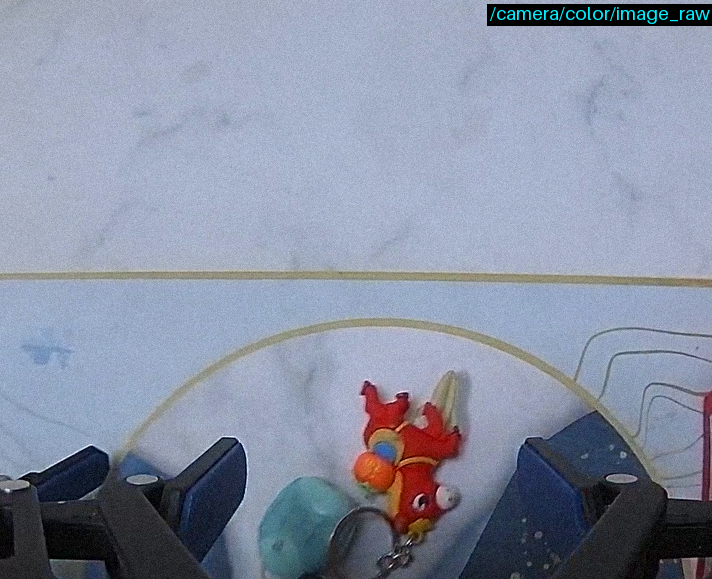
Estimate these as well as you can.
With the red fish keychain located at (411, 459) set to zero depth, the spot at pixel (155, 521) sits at -12.4 cm.
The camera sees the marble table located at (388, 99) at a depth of 28.7 cm.
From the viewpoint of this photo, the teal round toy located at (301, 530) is 19.0 cm away.
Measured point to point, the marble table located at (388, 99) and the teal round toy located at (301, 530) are 20.7 cm apart.
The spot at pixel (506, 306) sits 23.1 cm from the camera.
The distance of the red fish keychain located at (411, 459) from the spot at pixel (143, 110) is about 25.3 cm.
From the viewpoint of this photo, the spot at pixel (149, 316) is 26.3 cm away.
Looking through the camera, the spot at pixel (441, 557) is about 19.7 cm away.
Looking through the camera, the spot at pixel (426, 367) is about 22.8 cm away.
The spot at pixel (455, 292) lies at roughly 23.8 cm from the camera.
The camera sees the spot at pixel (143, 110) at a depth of 32.3 cm.
